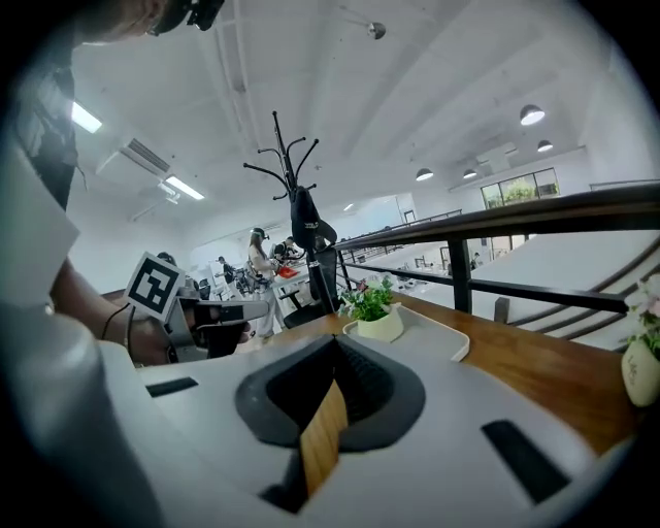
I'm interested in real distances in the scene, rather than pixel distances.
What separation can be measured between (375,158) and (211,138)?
392.4 cm

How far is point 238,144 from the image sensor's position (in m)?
2.34

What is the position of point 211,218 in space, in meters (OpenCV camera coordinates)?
(-3.400, -1.159, 3.564)

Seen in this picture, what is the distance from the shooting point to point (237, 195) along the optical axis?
3.57 m

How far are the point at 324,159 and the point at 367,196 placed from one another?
5.103 feet

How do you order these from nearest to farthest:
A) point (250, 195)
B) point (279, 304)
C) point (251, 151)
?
point (279, 304)
point (251, 151)
point (250, 195)

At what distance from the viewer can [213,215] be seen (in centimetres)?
355.8

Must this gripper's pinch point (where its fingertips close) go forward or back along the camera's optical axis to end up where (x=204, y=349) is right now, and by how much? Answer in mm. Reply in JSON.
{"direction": "forward", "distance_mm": 44}

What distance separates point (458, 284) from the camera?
18.59 inches

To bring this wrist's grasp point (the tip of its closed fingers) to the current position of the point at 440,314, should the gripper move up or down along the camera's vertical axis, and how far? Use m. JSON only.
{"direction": "down", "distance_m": 0.116}

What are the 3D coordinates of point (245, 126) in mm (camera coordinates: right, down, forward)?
(-1518, -2275, 1941)

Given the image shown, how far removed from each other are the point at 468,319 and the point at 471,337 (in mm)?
82

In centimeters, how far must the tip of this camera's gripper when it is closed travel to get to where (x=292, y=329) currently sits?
61.8

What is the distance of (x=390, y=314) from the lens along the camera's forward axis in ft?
1.25

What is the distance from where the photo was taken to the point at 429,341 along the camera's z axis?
12.72 inches

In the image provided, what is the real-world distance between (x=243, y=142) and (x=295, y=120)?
3.501 ft

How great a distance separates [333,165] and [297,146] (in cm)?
103.8

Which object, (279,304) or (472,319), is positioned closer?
(472,319)

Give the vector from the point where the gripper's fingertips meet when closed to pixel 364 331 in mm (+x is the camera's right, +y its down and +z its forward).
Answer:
(86, 141, 291)

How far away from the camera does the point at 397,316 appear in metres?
0.39

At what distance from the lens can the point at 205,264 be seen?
392.3 centimetres

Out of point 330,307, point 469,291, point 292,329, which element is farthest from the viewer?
point 330,307

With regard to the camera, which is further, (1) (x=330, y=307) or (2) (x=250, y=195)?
(2) (x=250, y=195)

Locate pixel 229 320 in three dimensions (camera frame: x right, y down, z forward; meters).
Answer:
(-0.136, 0.077, 0.171)

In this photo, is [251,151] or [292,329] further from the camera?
[251,151]

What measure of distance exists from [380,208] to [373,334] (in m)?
4.79

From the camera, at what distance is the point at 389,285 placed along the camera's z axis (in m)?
0.41
